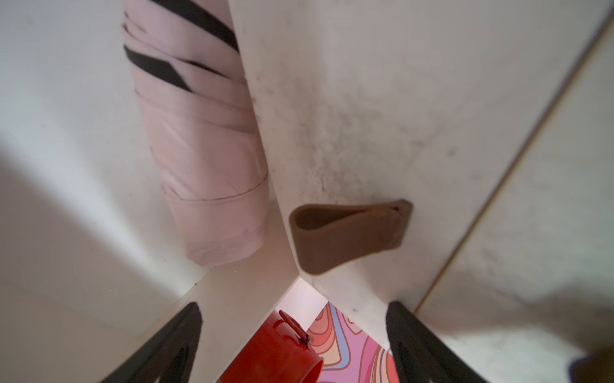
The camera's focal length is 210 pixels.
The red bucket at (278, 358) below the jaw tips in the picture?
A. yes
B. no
A

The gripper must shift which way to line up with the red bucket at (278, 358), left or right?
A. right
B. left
B

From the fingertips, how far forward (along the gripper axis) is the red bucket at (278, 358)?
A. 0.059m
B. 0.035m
B

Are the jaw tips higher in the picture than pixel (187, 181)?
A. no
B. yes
A

